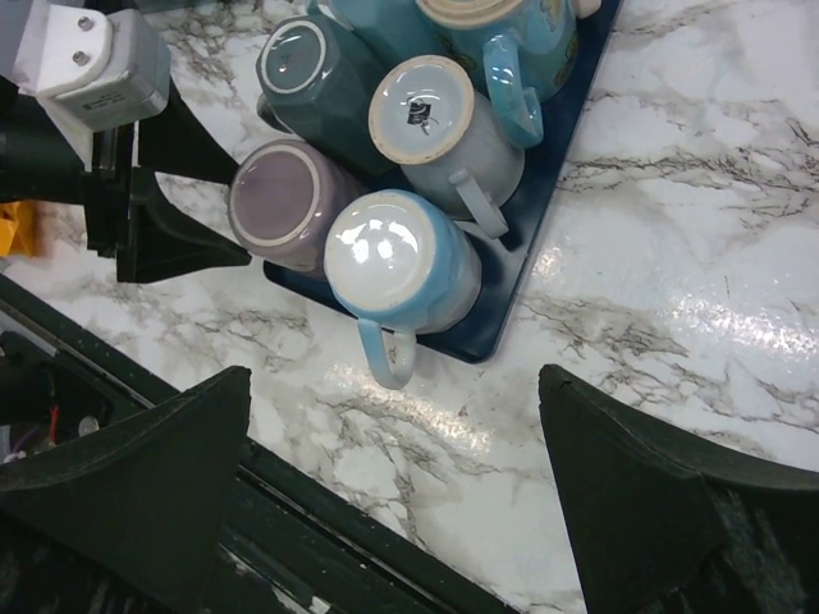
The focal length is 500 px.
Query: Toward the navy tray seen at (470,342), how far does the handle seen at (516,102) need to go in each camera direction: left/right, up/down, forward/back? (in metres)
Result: 0.017 to the left, then 0.140 down, then 0.085 forward
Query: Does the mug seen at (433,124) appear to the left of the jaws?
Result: No
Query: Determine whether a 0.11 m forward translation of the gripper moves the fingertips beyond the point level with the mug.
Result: No
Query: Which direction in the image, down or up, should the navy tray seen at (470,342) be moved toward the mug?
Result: up
